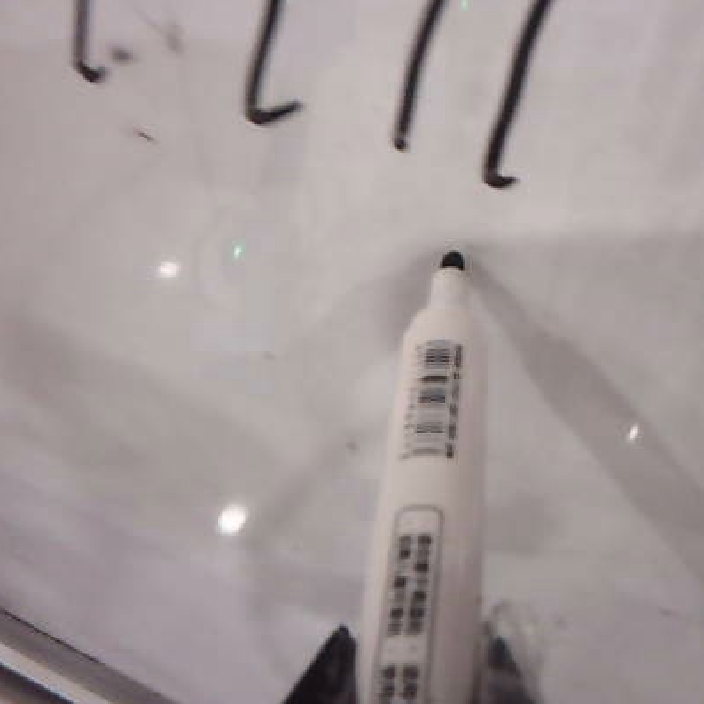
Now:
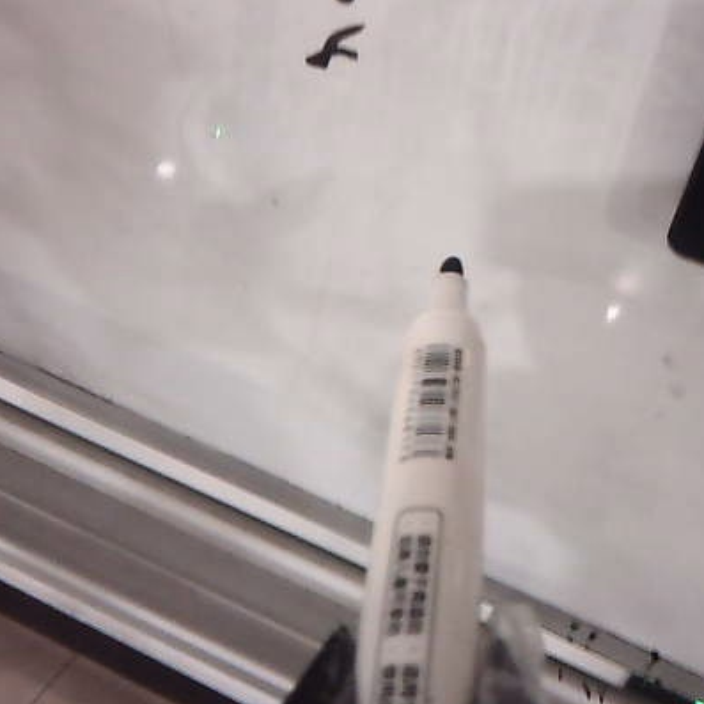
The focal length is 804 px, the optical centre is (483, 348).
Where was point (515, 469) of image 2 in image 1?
out of view
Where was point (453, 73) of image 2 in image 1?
[656, 294]
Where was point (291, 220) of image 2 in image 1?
[369, 468]
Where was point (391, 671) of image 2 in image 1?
on the gripper
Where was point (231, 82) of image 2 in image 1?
[298, 284]
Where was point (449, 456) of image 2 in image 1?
moved
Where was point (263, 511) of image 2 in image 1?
out of view
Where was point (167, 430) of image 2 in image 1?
[163, 696]
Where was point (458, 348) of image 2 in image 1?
moved
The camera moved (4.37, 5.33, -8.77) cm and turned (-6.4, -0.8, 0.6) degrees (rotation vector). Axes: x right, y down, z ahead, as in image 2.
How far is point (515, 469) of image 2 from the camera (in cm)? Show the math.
Same point in image 1: out of view, so can't triangulate
Estimated depth ~ 32.4 cm
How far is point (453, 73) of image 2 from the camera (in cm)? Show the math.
Same point in image 1: (656, 294)
Lens distortion: small
With the camera's turn undone = (656, 294) rotated by (6.4, 0.8, -0.6) degrees = (669, 200)
Disparity in x = 669 - 453 = 216 px
Pixels from centre = 669 - 483 = 186 px
Depth = (focal length * move right - pixels from centre * move ahead) / disparity = (804 * 4.37 - 186 * (-8.77)) / 216 = (3513.48 - (-1631.22)) / 216 = 5144.7 / 216 = 23.8 cm
